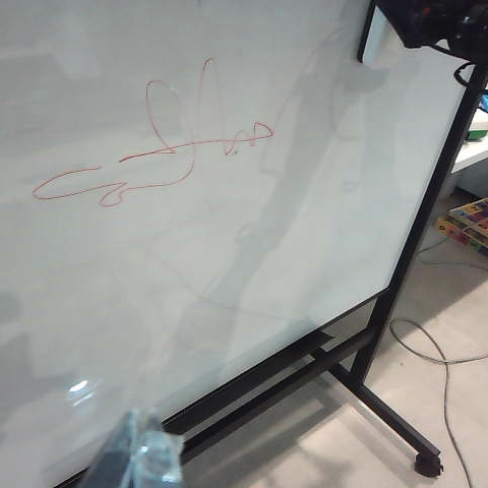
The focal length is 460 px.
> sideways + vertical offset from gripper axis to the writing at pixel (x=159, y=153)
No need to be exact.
2cm left, 7cm down.
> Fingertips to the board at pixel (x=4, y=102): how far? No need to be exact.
35cm.
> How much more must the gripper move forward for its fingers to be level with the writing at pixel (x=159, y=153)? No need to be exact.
42cm.
